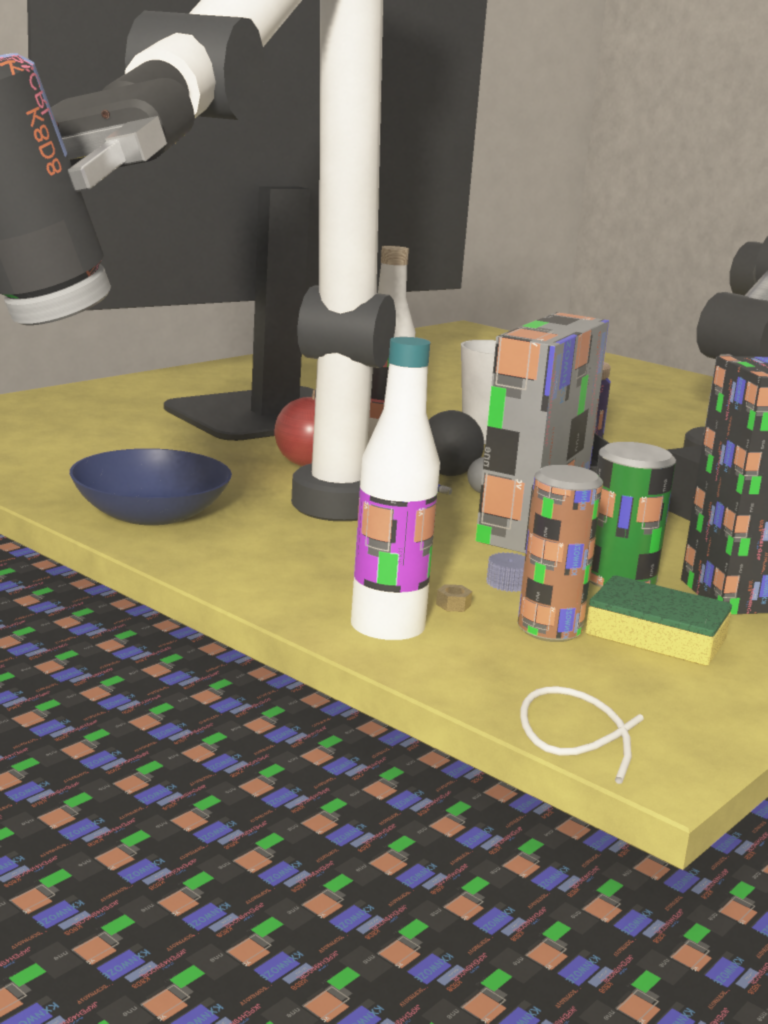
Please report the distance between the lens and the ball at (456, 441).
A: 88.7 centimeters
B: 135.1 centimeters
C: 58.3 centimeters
B
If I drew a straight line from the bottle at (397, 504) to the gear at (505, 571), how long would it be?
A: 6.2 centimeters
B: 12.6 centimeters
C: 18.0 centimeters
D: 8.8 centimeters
C
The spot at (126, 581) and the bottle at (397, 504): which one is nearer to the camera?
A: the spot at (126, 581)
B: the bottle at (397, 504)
B
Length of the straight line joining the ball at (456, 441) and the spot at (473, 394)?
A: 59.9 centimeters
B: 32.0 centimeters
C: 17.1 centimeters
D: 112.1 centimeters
C
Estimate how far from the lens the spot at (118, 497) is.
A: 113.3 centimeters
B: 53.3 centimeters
A
